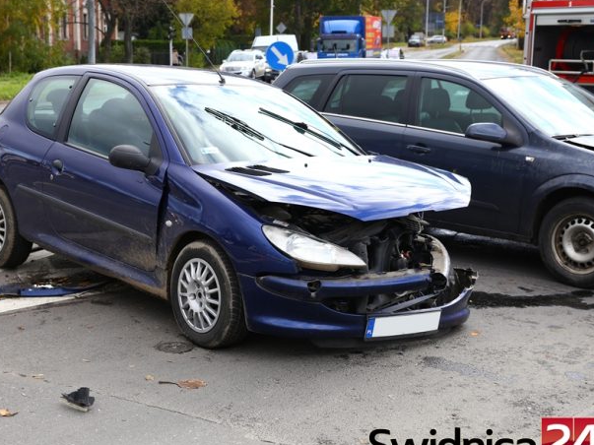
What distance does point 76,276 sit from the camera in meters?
7.44

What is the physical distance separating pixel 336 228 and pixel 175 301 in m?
1.11

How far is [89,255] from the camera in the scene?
256 inches

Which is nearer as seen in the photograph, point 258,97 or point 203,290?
point 203,290

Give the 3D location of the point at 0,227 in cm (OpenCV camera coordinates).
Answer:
(-241, 4, 745)

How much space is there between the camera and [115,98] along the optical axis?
6510 mm

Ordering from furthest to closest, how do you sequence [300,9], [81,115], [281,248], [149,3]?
[300,9] > [149,3] > [81,115] > [281,248]

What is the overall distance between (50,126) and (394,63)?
352 cm

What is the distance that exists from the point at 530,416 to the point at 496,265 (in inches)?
150

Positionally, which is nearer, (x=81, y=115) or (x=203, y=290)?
(x=203, y=290)

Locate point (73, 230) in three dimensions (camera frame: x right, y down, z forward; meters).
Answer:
(-1.61, 0.06, 6.61)

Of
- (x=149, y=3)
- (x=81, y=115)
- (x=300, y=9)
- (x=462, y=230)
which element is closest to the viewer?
(x=81, y=115)

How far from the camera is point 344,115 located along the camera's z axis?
9.09 metres

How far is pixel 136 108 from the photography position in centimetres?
629

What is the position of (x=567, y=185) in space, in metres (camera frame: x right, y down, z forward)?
(2.18, -0.30, 7.43)

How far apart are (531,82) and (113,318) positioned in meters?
4.58

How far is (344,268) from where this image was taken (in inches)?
209

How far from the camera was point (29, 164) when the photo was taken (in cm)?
700

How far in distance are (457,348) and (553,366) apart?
598 millimetres

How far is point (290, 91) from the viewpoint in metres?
9.56

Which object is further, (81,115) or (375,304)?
(81,115)

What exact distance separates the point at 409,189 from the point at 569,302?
6.89 ft

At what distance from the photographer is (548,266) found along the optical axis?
7648mm
